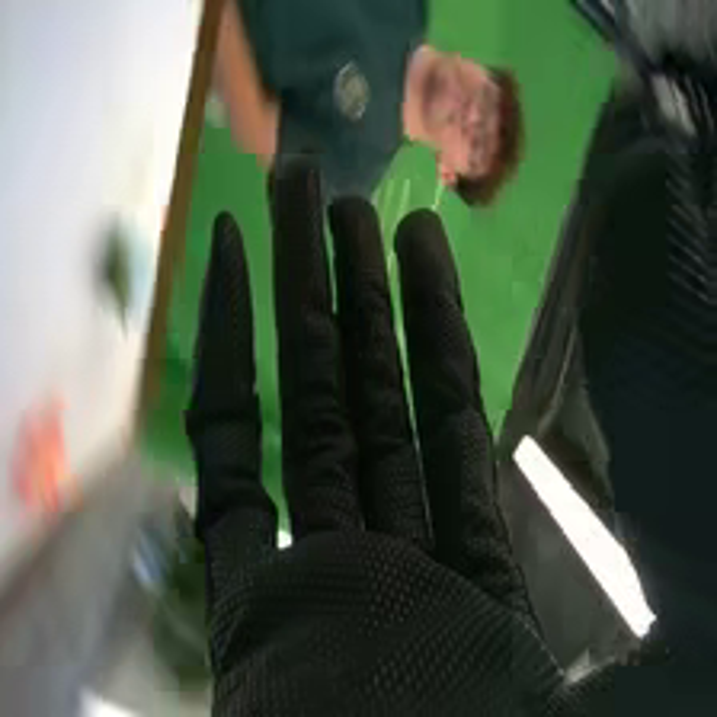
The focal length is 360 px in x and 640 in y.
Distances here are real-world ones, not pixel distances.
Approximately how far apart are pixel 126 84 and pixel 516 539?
8.903 feet

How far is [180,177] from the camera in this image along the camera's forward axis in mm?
401

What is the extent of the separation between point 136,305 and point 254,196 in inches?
40.48

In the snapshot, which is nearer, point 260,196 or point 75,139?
point 75,139

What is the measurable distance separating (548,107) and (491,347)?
540 mm

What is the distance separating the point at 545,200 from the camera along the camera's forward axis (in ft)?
4.47

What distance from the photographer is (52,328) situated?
0.25 metres

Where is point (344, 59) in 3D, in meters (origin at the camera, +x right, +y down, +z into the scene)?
(-0.040, -0.376, 0.812)

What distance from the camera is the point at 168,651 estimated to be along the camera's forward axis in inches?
89.72

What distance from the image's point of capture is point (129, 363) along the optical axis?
1.209ft

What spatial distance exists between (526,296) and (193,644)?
2.27 m

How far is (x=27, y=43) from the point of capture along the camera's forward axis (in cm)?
18.6

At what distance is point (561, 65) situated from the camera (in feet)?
4.29

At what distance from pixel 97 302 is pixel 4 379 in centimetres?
8.2

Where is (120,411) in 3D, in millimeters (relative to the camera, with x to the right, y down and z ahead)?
(-248, 32, 367)

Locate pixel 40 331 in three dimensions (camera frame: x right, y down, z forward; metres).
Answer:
(-0.212, -0.009, 0.236)

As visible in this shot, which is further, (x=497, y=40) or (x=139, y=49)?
(x=497, y=40)

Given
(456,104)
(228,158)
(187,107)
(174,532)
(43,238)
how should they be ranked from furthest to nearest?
(174,532), (228,158), (456,104), (187,107), (43,238)

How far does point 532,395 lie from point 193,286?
2.34 metres

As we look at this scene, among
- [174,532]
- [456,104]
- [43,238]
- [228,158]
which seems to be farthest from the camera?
[174,532]

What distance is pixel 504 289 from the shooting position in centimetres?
142.1

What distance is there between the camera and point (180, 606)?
2302 millimetres

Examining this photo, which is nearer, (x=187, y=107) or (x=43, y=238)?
(x=43, y=238)
